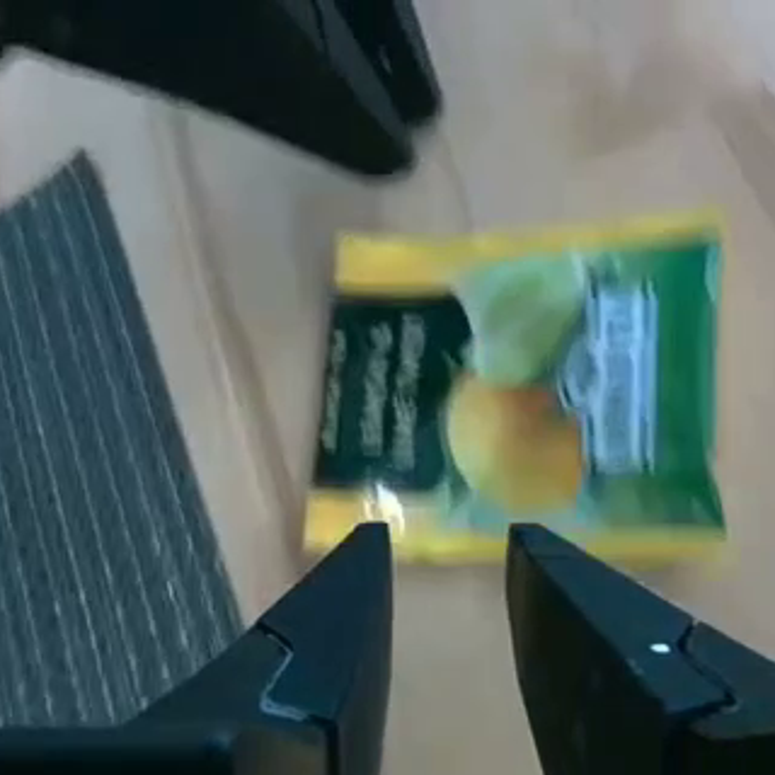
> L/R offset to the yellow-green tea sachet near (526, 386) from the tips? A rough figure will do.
About 16 millimetres to the right.
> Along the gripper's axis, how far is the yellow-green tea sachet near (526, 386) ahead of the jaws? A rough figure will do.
Approx. 48 millimetres.
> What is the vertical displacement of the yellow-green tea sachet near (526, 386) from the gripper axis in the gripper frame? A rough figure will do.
I'd say 11 millimetres up.
